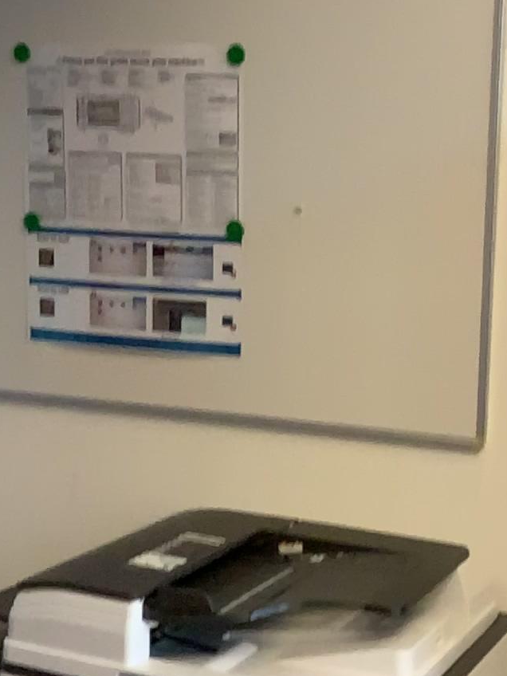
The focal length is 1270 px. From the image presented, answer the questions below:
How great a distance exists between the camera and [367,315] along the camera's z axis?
6.57ft

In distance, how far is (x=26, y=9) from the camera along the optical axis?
2.20 m

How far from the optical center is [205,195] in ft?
6.86

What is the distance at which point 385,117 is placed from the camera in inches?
76.6

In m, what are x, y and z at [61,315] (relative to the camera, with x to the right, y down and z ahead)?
(-0.33, -0.04, 2.25)

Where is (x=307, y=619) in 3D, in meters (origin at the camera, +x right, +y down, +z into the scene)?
(0.07, 0.39, 1.74)

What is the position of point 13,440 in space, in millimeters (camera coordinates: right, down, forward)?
(-429, 186, 2344)

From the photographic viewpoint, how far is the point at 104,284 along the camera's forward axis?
7.23 ft

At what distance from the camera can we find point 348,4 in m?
1.95

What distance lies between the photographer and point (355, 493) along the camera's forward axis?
207 centimetres

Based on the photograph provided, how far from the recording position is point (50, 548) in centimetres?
234

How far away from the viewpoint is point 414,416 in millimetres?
1991
